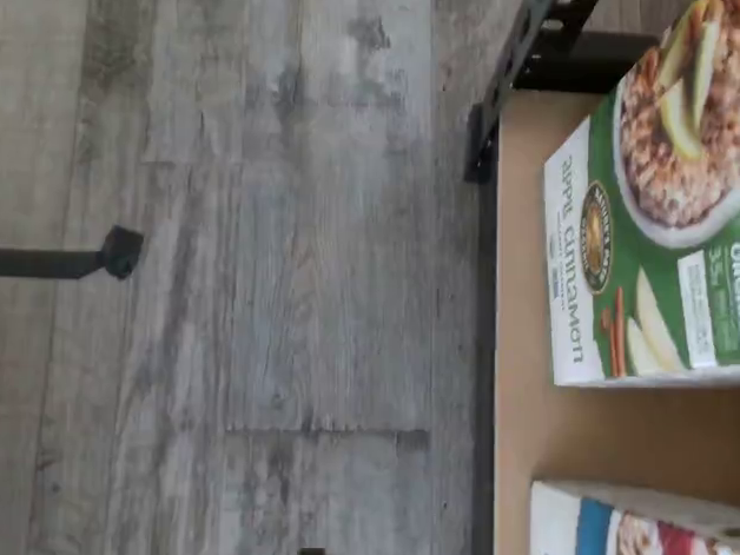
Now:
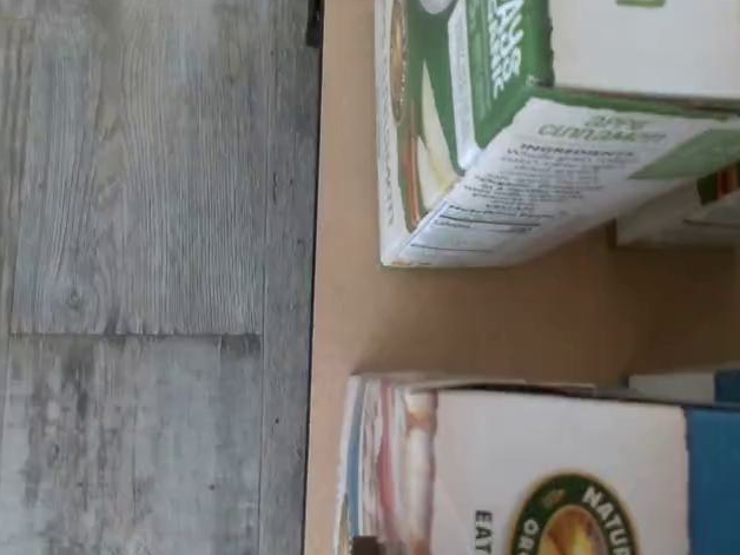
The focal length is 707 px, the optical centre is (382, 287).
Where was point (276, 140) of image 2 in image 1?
[438, 263]
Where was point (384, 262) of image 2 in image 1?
[558, 382]
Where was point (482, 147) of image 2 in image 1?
[722, 365]
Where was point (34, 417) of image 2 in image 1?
[245, 503]
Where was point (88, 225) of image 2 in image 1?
[287, 337]
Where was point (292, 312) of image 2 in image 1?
[456, 412]
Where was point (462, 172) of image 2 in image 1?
[693, 369]
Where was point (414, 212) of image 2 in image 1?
[618, 368]
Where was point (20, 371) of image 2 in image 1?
[234, 463]
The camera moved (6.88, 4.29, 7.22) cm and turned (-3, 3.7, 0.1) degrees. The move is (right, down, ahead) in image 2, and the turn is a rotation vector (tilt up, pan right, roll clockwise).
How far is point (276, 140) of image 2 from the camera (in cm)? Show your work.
Same point in image 1: (438, 263)
Lens distortion: small
Corrected for the turn = (438, 263) rotated by (3, -3.7, -0.1) degrees = (392, 226)
Shift in x = 392 − 276 = 116 px
Pixels from centre = 392 − 382 = 10 px
Depth = (focal length × move right − pixels from centre × move ahead) ÷ shift = (707 × 6.88 − 10 × 7.22) ÷ 116 = (4864.16 − 72.2) ÷ 116 = 4791.96 ÷ 116 = 41.3 cm
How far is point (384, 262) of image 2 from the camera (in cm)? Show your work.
Same point in image 1: (558, 382)
Lens distortion: small
Corrected for the turn = (558, 382) rotated by (3, -3.7, -0.1) degrees = (509, 343)
Shift in x = 509 − 384 = 125 px
Pixels from centre = 509 − 382 = 127 px
Depth = (focal length × move right − pixels from centre × move ahead) ÷ shift = (707 × 6.88 − 127 × 7.22) ÷ 125 = (4864.16 − 916.94) ÷ 125 = 3947.22 ÷ 125 = 31.6 cm
